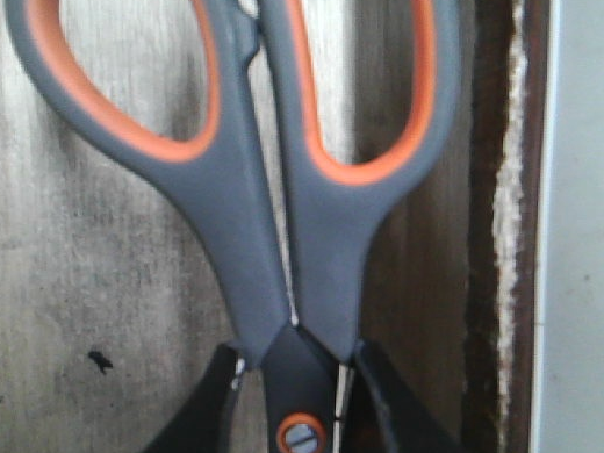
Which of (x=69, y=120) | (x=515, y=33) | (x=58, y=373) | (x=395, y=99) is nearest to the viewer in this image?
(x=69, y=120)

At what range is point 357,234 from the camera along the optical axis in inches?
4.02

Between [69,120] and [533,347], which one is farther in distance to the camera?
[533,347]

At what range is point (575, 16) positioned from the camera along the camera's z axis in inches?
4.69

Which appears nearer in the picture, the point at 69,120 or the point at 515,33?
the point at 69,120

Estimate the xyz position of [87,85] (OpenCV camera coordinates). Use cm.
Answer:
(-3.5, -2.3, 9.4)

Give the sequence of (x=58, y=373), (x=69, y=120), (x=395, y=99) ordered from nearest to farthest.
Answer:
(x=69, y=120) < (x=58, y=373) < (x=395, y=99)

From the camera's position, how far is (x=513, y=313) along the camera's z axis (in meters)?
0.128

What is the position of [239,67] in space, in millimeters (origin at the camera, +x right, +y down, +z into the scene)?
(-10, -27, 96)

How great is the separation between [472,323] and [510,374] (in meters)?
0.014

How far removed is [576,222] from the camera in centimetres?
12.0

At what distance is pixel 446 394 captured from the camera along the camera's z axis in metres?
0.146

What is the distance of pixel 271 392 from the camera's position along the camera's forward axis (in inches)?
4.32

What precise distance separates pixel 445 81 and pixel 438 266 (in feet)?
0.207

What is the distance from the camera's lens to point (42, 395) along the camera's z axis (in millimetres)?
163

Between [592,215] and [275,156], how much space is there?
0.319 ft

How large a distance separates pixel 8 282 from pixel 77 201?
0.095 ft

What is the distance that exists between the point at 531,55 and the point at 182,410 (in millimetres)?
100

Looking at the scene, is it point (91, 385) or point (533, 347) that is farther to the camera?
point (91, 385)

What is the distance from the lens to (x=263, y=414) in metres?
0.185

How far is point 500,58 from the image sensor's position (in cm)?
12.7

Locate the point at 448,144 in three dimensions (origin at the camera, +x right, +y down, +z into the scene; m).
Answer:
(0.035, -0.020, 0.138)
